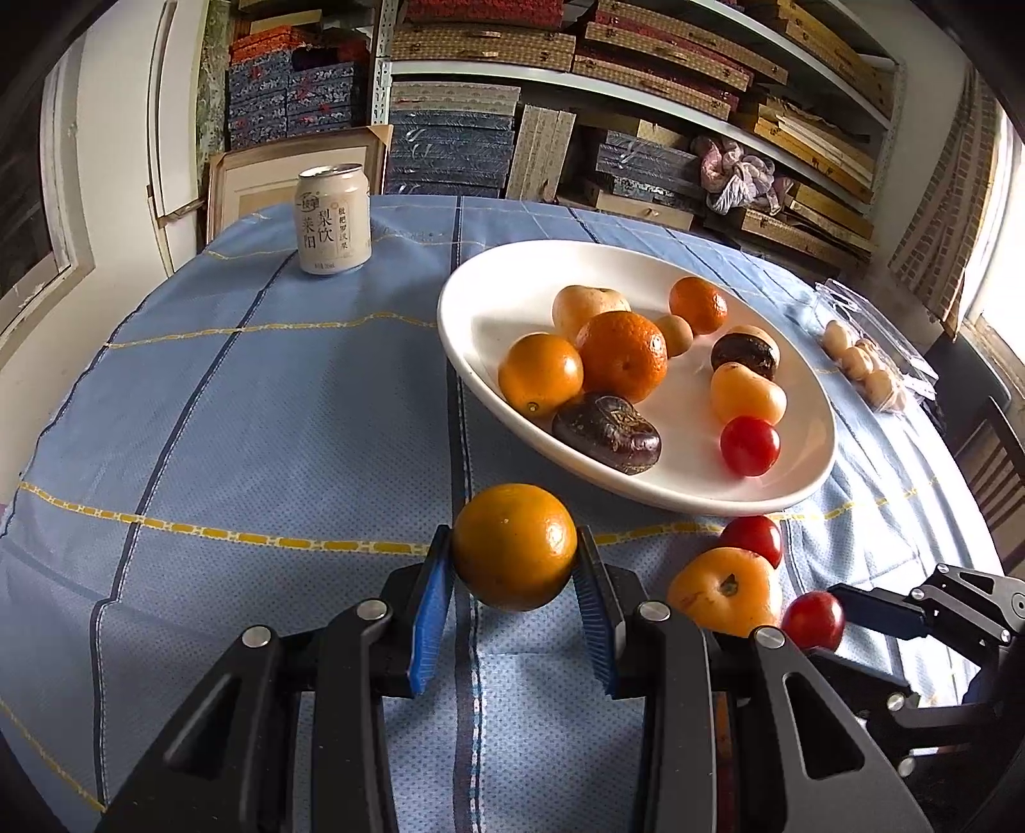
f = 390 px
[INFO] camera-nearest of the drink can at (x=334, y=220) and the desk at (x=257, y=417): The desk.
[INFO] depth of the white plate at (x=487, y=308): 0.234 m.
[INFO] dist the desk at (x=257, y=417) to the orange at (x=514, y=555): 0.161 m.
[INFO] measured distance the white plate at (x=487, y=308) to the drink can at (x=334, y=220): 0.151 m.
